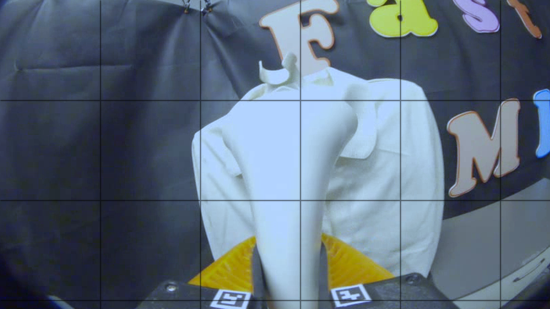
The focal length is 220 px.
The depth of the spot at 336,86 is 263 millimetres.
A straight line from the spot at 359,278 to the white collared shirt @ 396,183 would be 209 millimetres long.
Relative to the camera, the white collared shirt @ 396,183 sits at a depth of 249 millimetres.
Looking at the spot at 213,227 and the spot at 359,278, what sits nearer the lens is the spot at 359,278.
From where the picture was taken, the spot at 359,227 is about 265 millimetres away.
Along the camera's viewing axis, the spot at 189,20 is 628 millimetres out.
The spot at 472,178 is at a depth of 478 millimetres.
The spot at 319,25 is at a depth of 575 millimetres.
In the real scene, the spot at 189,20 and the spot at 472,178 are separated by 1198 millimetres, point to point.
